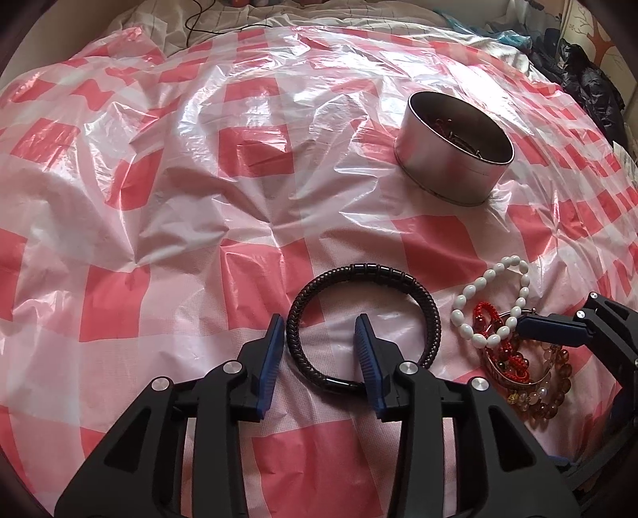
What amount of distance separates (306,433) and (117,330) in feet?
0.379

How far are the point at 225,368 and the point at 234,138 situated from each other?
166 millimetres

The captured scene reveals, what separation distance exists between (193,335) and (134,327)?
3.8 cm

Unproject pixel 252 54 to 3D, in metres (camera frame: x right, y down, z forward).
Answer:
(-0.102, -0.323, 0.276)

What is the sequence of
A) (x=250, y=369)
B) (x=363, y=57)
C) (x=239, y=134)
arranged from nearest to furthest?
(x=250, y=369) → (x=239, y=134) → (x=363, y=57)

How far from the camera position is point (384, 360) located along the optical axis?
0.272 feet

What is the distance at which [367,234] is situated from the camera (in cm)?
14.7

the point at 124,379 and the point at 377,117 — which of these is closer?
the point at 124,379

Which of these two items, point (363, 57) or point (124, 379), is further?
point (363, 57)

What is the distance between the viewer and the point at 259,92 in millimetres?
204

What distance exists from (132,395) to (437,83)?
1.542ft

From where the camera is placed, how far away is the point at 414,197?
0.162m

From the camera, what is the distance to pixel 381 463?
0.249ft

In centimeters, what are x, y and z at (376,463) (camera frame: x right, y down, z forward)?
(2.5, 8.7, 7.6)

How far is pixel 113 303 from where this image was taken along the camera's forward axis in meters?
0.112

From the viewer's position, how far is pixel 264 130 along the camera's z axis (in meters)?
0.176

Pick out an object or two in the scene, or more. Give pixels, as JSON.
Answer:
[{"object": "black braided bracelet", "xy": [432, 324]}]

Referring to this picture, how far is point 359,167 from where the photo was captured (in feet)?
0.554
